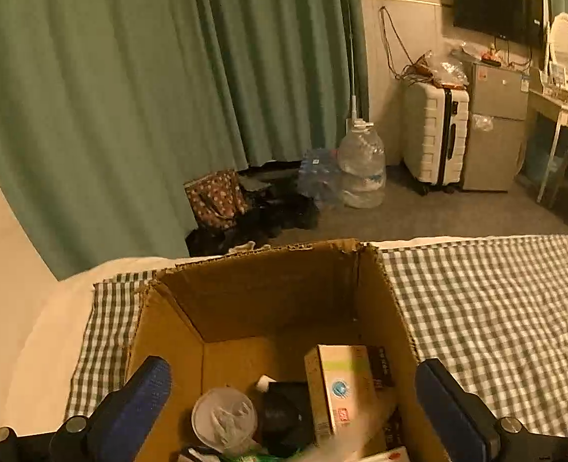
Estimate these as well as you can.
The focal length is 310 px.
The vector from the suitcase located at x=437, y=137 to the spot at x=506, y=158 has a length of 51 cm.
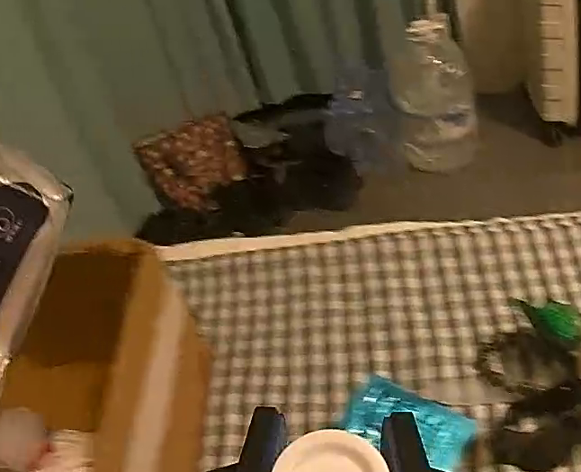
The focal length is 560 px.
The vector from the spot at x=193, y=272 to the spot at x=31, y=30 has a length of 87 cm.
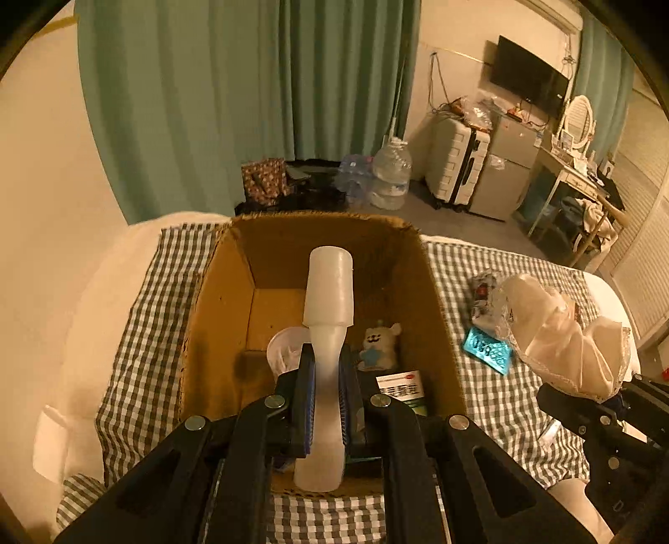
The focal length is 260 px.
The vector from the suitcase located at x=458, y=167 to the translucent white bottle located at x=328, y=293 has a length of 166 cm.
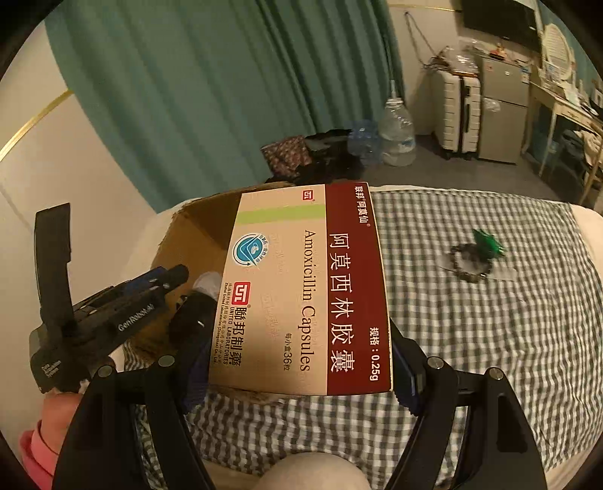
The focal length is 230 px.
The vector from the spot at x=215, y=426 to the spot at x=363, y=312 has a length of 34 cm.
